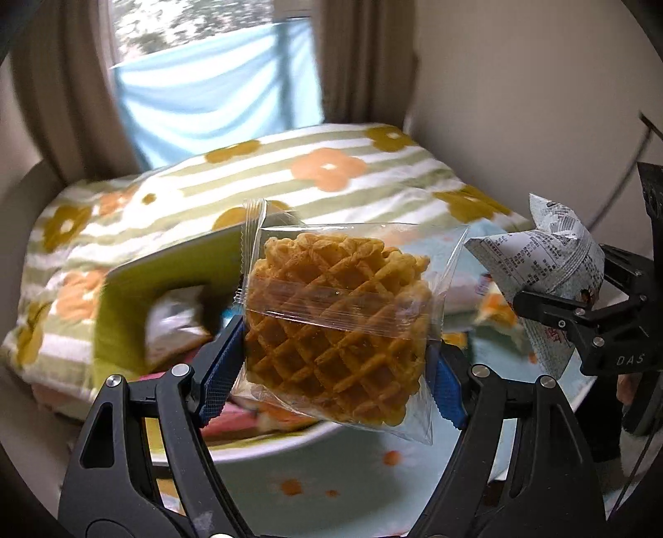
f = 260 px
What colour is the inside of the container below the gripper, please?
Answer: Yellowish green
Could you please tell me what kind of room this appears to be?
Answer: It appears to be a bedroom or sleeping area beside a window.
Camera-to-box located at 137,306 range?
Answer: approx. 12.3 inches
Say the depth of the spot at 370,87.
Answer: approx. 48.2 inches
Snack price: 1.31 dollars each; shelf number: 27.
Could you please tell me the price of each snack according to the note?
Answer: 1.31 dollars
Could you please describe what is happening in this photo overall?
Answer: A black gripper is holding a waffle in a clear plastic wrapper above a container with several packaged items in it. A second gripper on the right is holding a crumpled, printed paper-like item. Behind them are striped, flowered bedding and a window with curtains.
distance camera the golden waffle located at 336,327
Answer: approx. 3.5 inches
